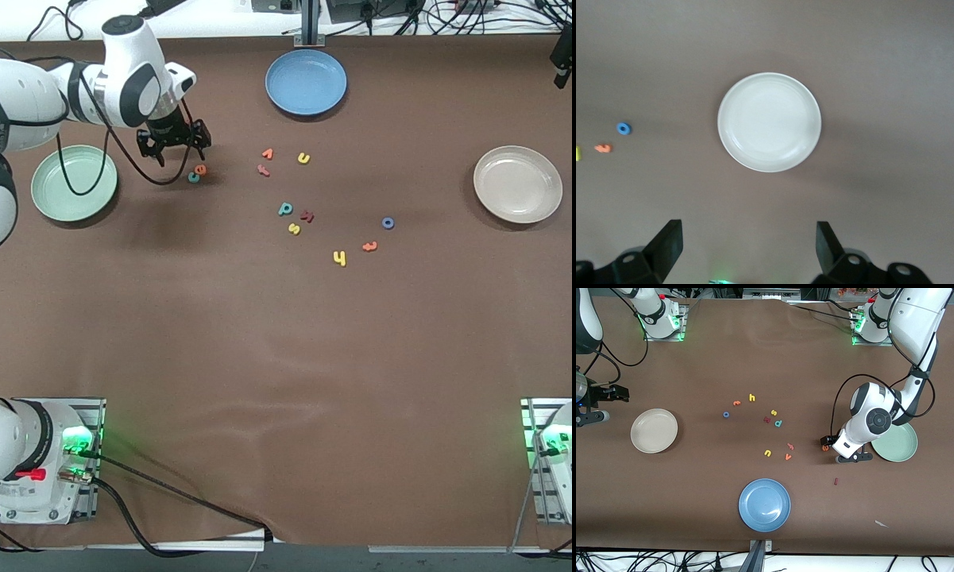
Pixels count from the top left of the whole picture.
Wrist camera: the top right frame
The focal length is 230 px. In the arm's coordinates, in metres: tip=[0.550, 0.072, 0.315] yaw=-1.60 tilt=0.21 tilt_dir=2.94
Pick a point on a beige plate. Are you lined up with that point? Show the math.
Beige plate: at (769, 122)
Going straight down, the gripper lands at: (765, 123)
Gap right in the picture ≈ 0.009 m
Gap up in the picture ≈ 0.003 m
Picture right, in the arm's axes = (cos(yaw), sin(yaw)) = (cos(-1.60), sin(-1.60)) = (-0.029, -1.000)
Picture up, in the arm's axes = (-sin(yaw), cos(yaw)) = (1.000, -0.029)
Move = gap right × picture right + gap up × picture up = 0.009 × (-0.029, -1.000) + 0.003 × (1.000, -0.029) = (0.003, -0.009) m
Goal = tip + move = (0.550, 0.072) + (0.003, -0.009) = (0.553, 0.063) m
Distance to move = √(0.003² + (-0.009)²) = 0.009 m
Lined up (within 0.02 m)? 0.009 < 0.02, so yes
